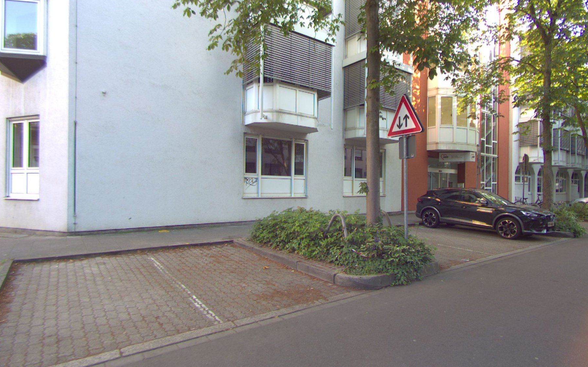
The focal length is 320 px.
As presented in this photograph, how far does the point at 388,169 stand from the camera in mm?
15379

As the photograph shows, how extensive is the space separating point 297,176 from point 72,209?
7126 millimetres

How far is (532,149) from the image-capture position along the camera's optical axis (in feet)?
78.5

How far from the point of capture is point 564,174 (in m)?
32.2

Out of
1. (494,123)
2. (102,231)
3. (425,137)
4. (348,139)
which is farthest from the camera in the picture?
(494,123)

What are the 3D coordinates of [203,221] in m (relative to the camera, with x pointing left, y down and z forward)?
(2.82, 1.14, 10.09)

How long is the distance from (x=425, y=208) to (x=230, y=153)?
7.65m

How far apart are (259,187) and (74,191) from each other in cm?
536

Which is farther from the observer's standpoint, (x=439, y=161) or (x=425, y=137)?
(x=439, y=161)

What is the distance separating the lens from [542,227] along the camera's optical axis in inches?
408

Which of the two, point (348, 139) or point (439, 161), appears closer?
point (348, 139)

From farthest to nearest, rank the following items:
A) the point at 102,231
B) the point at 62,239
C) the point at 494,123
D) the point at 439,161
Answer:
the point at 494,123 > the point at 439,161 > the point at 102,231 > the point at 62,239

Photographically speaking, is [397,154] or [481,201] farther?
[481,201]

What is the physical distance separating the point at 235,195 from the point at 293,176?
2.53m

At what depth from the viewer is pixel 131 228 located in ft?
29.0

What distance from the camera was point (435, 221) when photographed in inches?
513

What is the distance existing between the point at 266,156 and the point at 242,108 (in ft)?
13.8

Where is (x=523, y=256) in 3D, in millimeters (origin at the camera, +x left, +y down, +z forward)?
(-5141, 1578, 7135)

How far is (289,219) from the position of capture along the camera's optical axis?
6.96m

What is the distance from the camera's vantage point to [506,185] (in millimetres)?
23943

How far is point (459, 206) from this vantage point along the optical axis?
1136 centimetres

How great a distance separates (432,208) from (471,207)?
1.58 meters

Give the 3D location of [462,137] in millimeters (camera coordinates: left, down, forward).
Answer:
(-9232, -2433, 17477)
